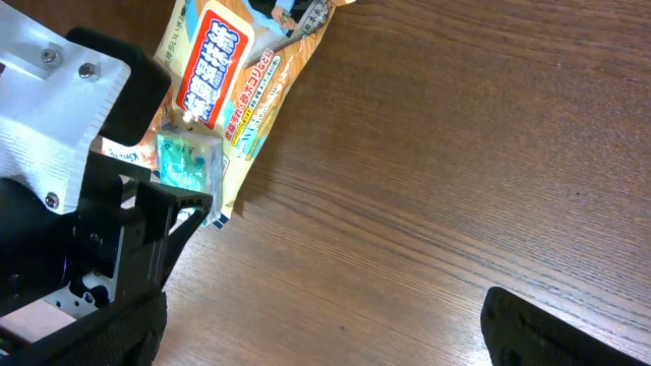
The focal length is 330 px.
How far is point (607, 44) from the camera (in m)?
0.209
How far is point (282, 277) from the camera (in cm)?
31.3
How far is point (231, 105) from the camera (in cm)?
26.0
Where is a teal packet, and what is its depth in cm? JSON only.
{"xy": [190, 151], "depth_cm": 25.6}
